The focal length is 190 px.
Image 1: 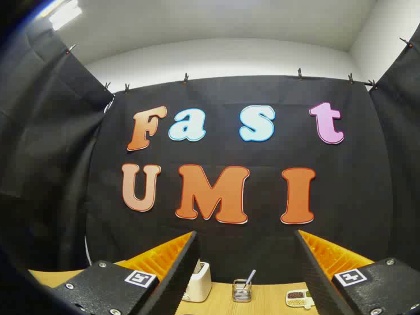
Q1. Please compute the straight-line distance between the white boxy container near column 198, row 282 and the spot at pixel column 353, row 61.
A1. I get 115.1 inches.

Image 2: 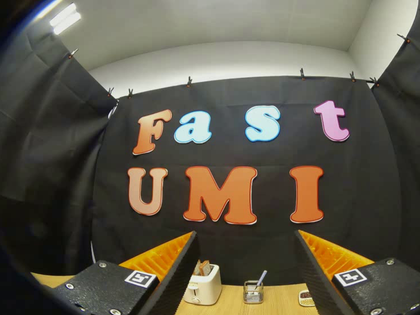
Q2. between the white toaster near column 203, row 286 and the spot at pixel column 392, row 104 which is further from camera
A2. It's the spot at pixel column 392, row 104.

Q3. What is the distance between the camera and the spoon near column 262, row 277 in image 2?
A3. Around 23.8 inches.

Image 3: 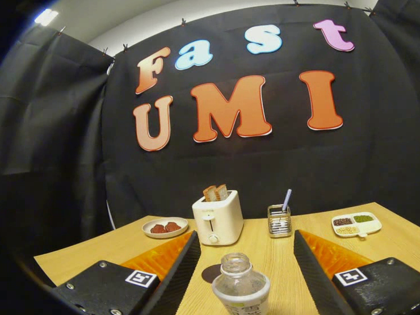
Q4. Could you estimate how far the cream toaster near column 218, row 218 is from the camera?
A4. Close to 19.2 inches.

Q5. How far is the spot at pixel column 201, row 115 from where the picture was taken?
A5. Approximately 31.7 inches.

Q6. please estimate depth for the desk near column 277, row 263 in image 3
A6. Close to 12.9 inches.

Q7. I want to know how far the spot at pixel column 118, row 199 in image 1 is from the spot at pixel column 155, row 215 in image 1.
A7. 11.8 inches or so.

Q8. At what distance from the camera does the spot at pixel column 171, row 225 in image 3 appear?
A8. Around 26.7 inches.

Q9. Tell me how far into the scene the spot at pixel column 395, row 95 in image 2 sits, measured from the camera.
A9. 24.8 inches or so.

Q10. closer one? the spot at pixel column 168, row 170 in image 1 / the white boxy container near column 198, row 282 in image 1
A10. The white boxy container near column 198, row 282 in image 1 is closer.

